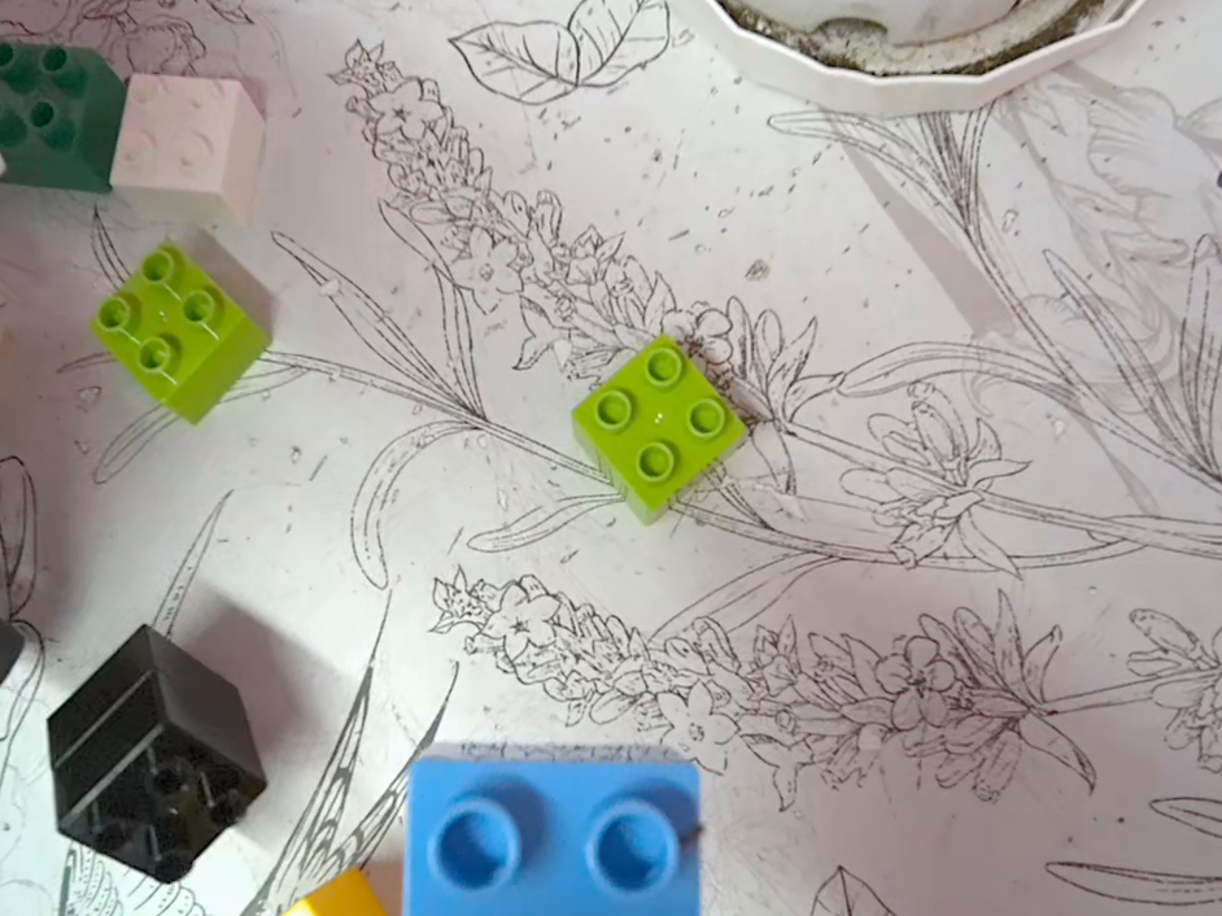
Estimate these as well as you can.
Operator: Edge to edge, how wide is the lime brick near (660, 427)?
Robot: 33 mm
